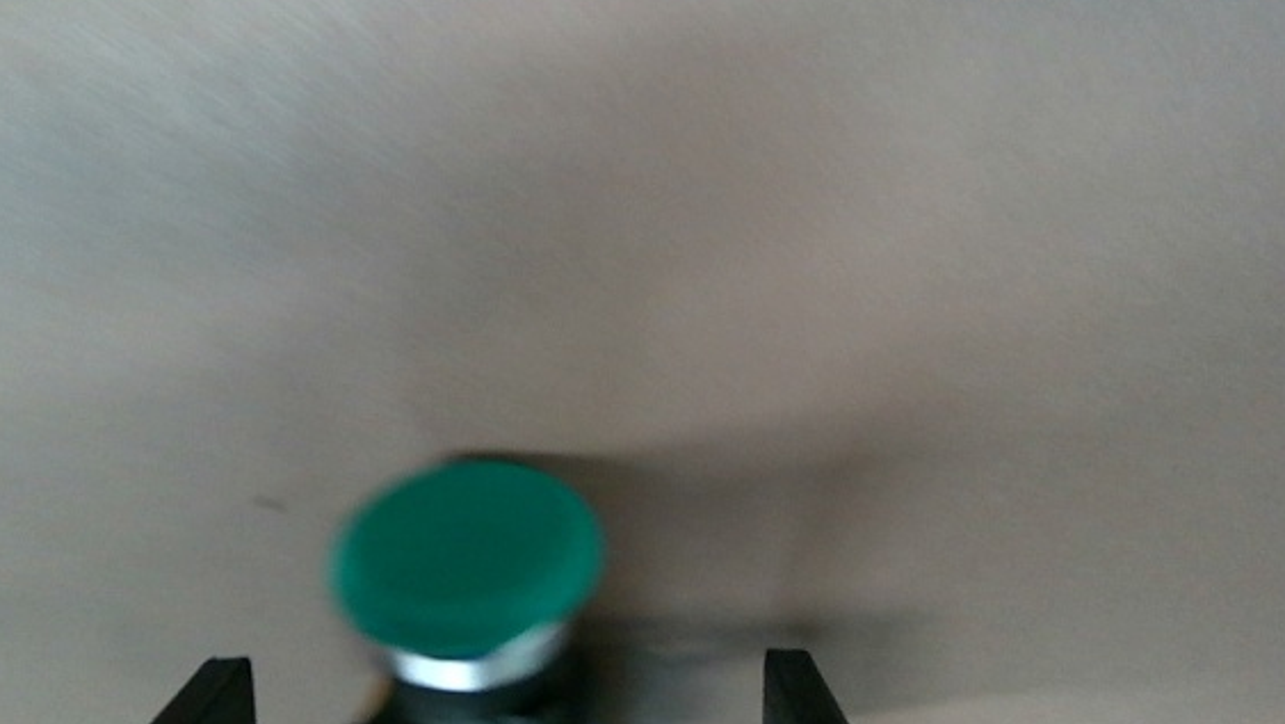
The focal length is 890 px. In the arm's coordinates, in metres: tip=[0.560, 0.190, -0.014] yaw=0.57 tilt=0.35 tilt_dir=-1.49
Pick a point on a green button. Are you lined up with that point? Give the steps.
Green button: at (466, 562)
Where the gripper would land: (513, 675)
Error right in the image ≈ 0.003 m
Error up in the image ≈ 0.047 m
Image right, in the arm's axes = (cos(yaw), sin(yaw)) = (cos(0.57), sin(0.57)) = (0.842, 0.540)
Image up, in the arm's axes = (-sin(yaw), cos(yaw)) = (-0.540, 0.842)
Move = error right × image right + error up × image up = 0.003 × (0.842, 0.540) + 0.047 × (-0.540, 0.842) = (-0.023, 0.041) m
New position = tip + move = (0.560, 0.190) + (-0.023, 0.041) = (0.537, 0.231) m
Distance to move = √((-0.023)² + 0.041²) = 0.047 m
Lined up (within 0.02 m)? 0.047 ≥ 0.02, so no
